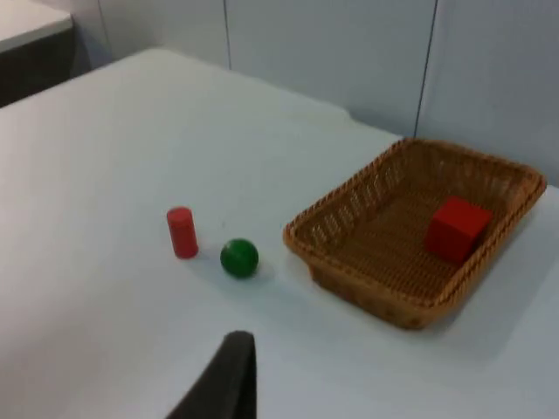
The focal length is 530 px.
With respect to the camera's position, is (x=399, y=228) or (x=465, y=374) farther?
(x=399, y=228)

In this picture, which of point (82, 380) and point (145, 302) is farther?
point (145, 302)

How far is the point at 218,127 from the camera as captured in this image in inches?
34.73

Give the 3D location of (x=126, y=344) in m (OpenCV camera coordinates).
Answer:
(-0.152, 0.120, 0.536)

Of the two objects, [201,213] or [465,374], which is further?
[201,213]

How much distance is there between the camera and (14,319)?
0.566 meters

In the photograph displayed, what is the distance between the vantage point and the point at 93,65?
4.378ft

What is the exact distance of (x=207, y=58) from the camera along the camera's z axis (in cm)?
107.3

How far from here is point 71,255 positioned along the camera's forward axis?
0.644 m

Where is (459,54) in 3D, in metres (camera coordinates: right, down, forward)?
(0.253, -0.238, 0.750)

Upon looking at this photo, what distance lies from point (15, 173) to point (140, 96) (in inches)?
11.16

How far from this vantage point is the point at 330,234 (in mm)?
617

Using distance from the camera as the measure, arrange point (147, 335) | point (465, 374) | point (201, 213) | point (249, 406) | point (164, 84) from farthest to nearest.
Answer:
point (164, 84) → point (201, 213) → point (147, 335) → point (465, 374) → point (249, 406)

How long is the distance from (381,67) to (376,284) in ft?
1.492

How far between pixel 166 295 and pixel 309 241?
0.555 ft

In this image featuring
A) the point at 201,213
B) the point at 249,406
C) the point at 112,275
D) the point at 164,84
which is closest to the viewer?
the point at 249,406

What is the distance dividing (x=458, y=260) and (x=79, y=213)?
47.9cm

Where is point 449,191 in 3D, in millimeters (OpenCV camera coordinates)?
(225, -44, 704)

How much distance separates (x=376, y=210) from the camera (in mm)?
674

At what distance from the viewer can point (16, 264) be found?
0.633 m

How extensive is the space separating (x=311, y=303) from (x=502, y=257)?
0.233 metres

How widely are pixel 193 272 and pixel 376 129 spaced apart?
0.414 metres

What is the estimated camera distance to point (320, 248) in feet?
1.997
